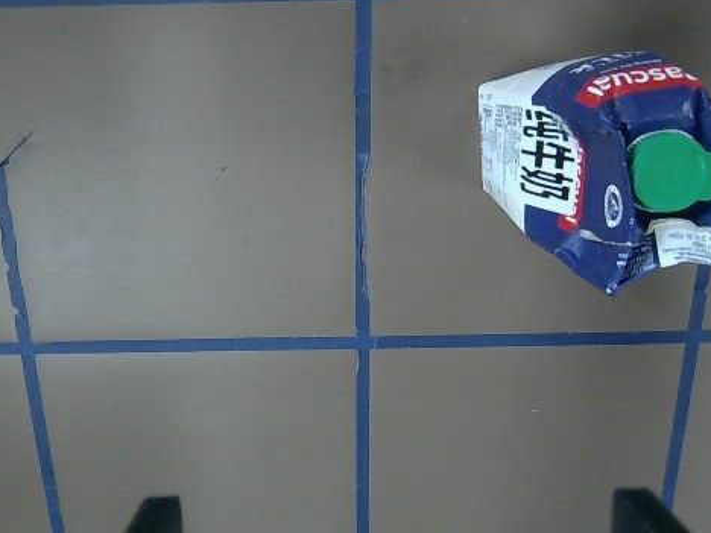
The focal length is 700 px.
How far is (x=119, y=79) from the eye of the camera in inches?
17.66

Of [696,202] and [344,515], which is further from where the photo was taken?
[344,515]

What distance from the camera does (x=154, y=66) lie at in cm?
44.6

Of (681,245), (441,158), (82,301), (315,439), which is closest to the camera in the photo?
(681,245)

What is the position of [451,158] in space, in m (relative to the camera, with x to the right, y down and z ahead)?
(0.064, -0.072, 0.468)

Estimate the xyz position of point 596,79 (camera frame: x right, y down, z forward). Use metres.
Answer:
(0.103, -0.080, 0.299)

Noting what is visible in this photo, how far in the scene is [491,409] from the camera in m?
0.533

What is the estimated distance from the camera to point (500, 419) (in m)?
0.536

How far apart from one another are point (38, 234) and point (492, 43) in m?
0.332

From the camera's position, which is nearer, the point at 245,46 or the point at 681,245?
the point at 681,245

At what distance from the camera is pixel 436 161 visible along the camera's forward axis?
46.9 centimetres

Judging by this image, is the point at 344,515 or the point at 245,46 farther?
the point at 344,515

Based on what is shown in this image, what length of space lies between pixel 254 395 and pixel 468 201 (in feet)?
0.700

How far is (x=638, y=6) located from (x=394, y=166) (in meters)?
0.182

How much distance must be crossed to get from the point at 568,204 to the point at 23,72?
348 millimetres

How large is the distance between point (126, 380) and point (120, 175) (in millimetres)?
156

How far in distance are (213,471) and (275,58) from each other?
0.317m

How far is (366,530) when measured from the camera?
0.570 meters

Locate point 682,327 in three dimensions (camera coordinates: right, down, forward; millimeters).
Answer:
(237, 44, 512)

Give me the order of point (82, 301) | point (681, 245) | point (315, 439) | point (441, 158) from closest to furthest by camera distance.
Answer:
point (681, 245) < point (441, 158) < point (82, 301) < point (315, 439)

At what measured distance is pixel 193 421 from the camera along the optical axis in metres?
0.534

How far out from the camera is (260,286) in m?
0.498

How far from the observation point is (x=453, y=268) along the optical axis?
49.4 cm
